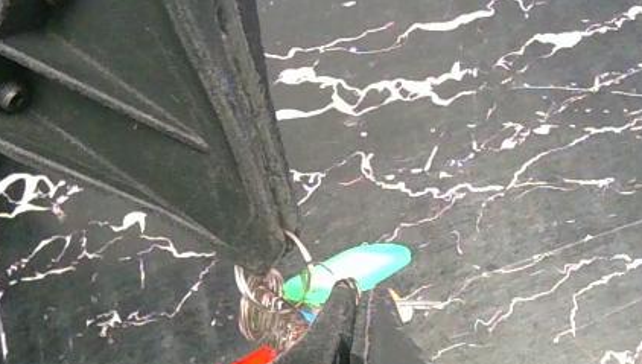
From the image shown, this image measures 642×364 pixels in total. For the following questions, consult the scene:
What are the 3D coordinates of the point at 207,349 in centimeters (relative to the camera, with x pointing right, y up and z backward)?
(-5.4, -8.2, -32.5)

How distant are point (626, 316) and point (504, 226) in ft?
0.248

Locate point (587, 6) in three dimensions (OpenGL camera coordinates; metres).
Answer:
(0.169, 0.110, -0.407)

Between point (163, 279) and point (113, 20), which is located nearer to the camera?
point (113, 20)

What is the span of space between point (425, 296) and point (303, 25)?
0.627 ft

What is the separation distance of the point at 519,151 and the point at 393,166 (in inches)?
2.80

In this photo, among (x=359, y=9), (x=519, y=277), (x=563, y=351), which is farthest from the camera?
(x=359, y=9)

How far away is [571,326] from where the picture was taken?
310mm

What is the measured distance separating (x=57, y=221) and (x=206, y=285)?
3.65 inches

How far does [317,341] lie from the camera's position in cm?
10.5

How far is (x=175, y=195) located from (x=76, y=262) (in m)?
0.212

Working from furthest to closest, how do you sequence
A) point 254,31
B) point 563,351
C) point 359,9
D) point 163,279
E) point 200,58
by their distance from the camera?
point 359,9
point 163,279
point 563,351
point 254,31
point 200,58

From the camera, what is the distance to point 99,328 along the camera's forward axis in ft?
1.106

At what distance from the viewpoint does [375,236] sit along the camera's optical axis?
34.5cm

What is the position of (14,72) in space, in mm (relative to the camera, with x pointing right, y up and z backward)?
(-68, 24, -158)

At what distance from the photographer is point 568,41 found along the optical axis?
0.394m

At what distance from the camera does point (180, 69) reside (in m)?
0.154

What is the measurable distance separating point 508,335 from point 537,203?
0.076 m

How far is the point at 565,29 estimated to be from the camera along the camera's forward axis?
0.400 meters

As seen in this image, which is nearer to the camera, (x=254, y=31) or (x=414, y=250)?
(x=254, y=31)

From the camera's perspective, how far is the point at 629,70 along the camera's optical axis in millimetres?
380

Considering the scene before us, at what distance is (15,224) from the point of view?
0.372 m

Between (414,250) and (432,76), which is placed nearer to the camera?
(414,250)
